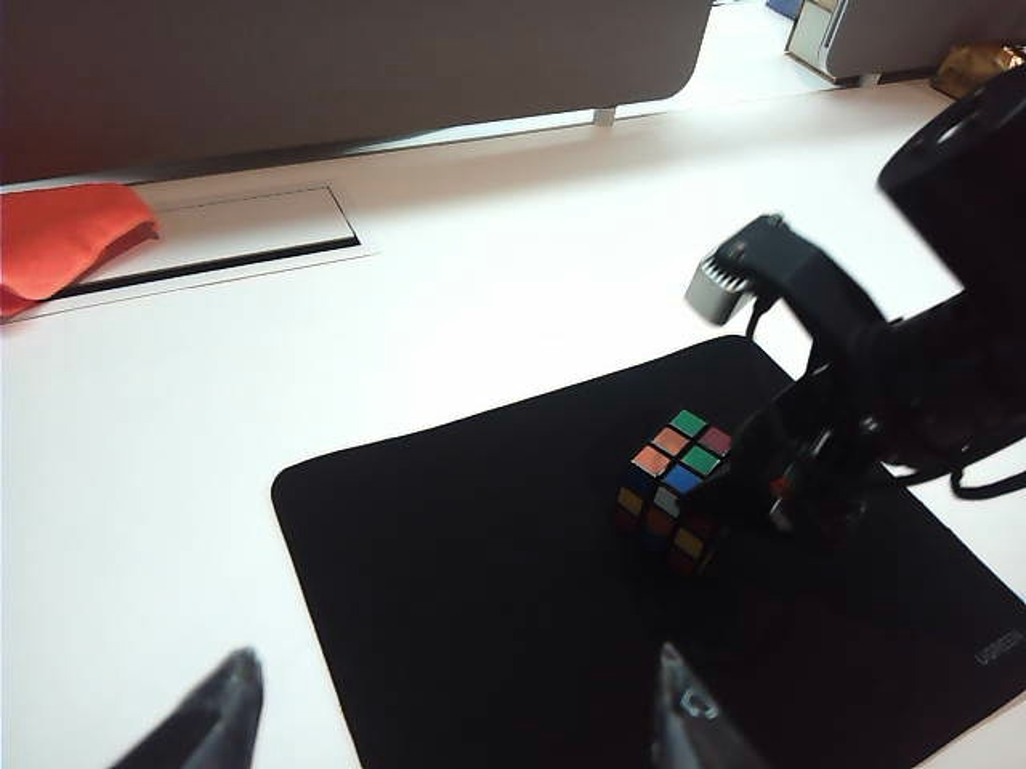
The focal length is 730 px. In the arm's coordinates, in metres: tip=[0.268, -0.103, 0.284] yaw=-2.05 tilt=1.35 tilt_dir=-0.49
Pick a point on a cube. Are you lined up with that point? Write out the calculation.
Cube: at (674, 489)
Spot straight below the gripper: below the picture
Error right in the picture: about 0.096 m
Error up in the picture: about 0.202 m
Picture right, in the arm's axes = (cos(yaw), sin(yaw)) = (cos(-2.05), sin(-2.05)) = (-0.461, -0.887)
Picture up, in the arm's axes = (-sin(yaw), cos(yaw)) = (0.887, -0.461)
Move = error right * picture right + error up * picture up = 0.096 * (-0.461, -0.887) + 0.202 * (0.887, -0.461) = (0.135, -0.178) m
Target = tip + move = (0.268, -0.103) + (0.135, -0.178) = (0.403, -0.281) m
Distance to move = sqrt(0.135^2 + (-0.178)^2) = 0.223 m
Lined up (within 0.02 m)? 0.223 >= 0.02, so no
